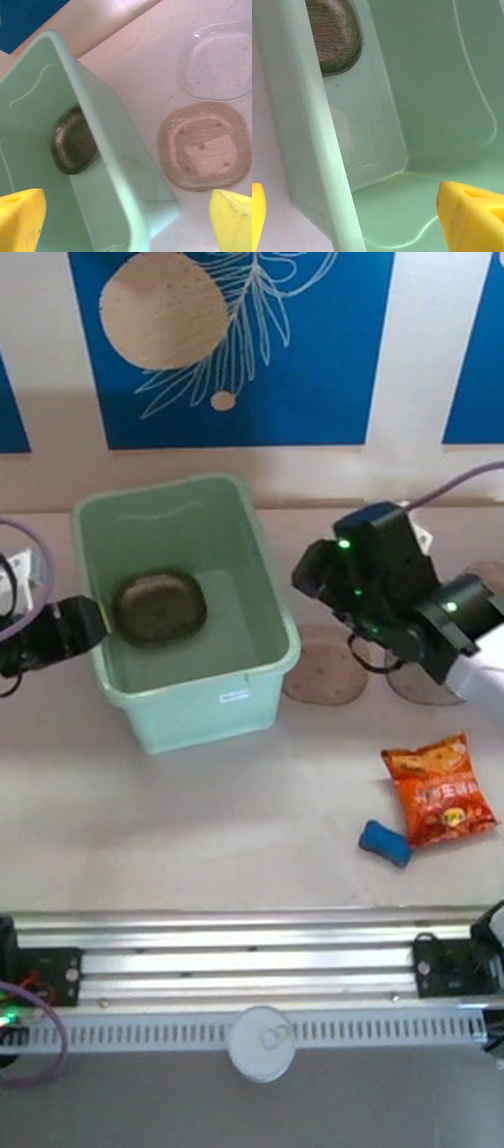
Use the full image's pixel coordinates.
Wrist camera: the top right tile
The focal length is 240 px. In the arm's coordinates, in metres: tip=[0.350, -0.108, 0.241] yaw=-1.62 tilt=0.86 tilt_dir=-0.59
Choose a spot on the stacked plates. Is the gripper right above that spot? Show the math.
Stacked plates: at (331, 26)
Where the gripper would land: (254, 178)
Offset right in the picture ≈ 0.089 m
Offset up in the picture ≈ 0.218 m
Picture right, in the arm's axes = (cos(yaw), sin(yaw)) = (cos(-1.62), sin(-1.62)) = (-0.049, -0.999)
Picture up, in the arm's axes = (-sin(yaw), cos(yaw)) = (0.999, -0.049)
Move = offset right · picture right + offset up · picture up = 0.089 · (-0.049, -0.999) + 0.218 · (0.999, -0.049) = (0.213, -0.100) m
New position = tip + move = (0.350, -0.108) + (0.213, -0.100) = (0.563, -0.208) m
Distance to move = √(0.213² + (-0.100)²) = 0.235 m
Lined up (within 0.02 m)? 0.235 ≥ 0.02, so no
